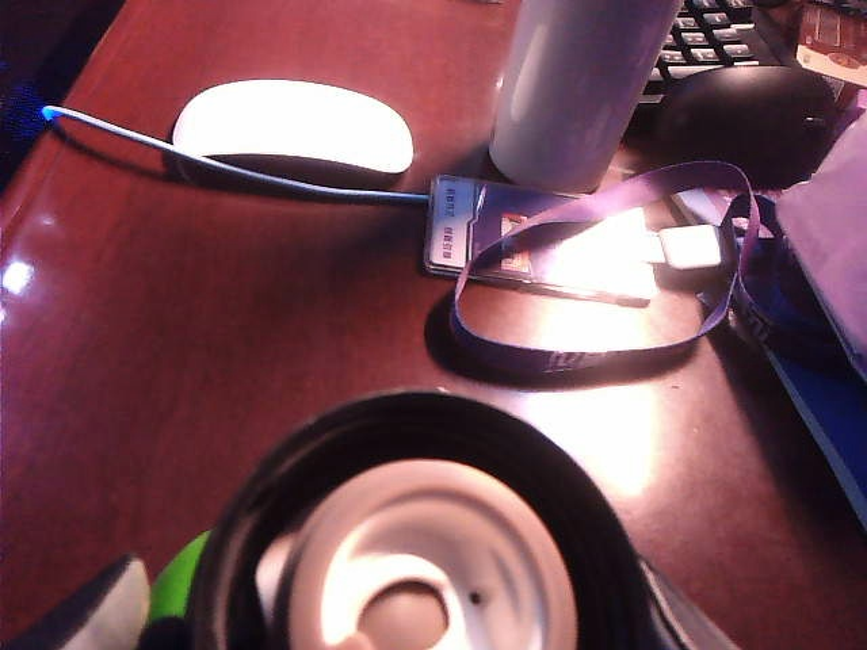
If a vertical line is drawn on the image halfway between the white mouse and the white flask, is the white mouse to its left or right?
left

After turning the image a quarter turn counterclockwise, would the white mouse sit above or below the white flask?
below

